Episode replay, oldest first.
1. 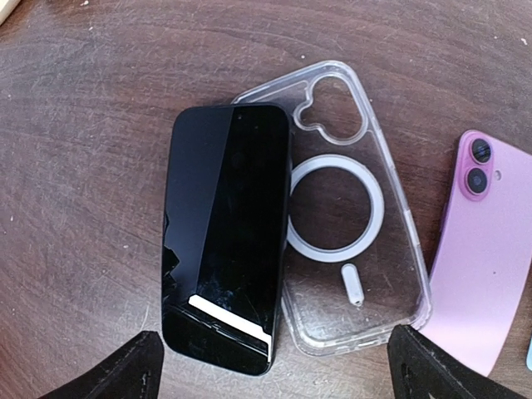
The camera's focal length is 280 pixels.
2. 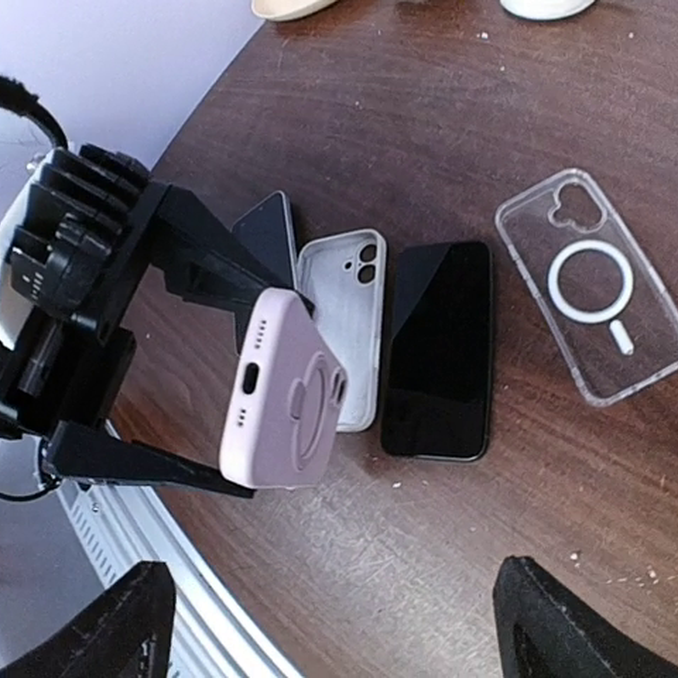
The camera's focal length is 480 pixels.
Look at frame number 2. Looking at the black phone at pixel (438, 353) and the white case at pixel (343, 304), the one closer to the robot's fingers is the black phone.
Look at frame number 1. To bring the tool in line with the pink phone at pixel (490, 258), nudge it right.
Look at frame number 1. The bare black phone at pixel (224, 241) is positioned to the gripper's left.
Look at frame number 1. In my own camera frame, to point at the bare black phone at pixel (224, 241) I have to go up.
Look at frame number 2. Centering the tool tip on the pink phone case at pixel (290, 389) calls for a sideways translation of 0.015 metres to the left.
